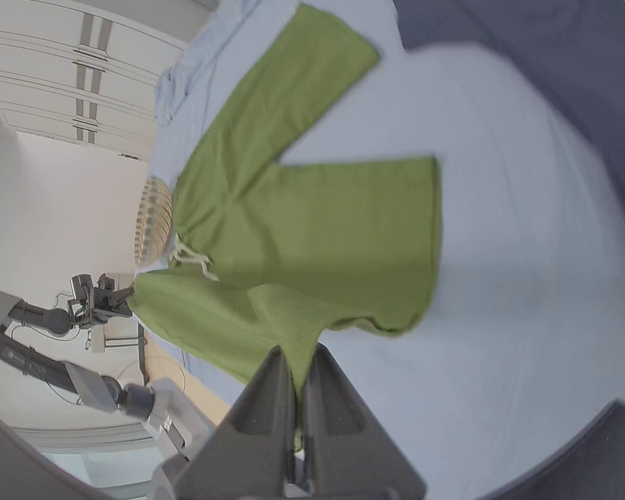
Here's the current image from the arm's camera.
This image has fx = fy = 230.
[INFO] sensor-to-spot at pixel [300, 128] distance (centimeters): 24.6
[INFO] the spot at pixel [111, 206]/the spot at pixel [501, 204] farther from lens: spot at pixel [111, 206]
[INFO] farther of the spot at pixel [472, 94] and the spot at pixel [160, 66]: spot at pixel [160, 66]
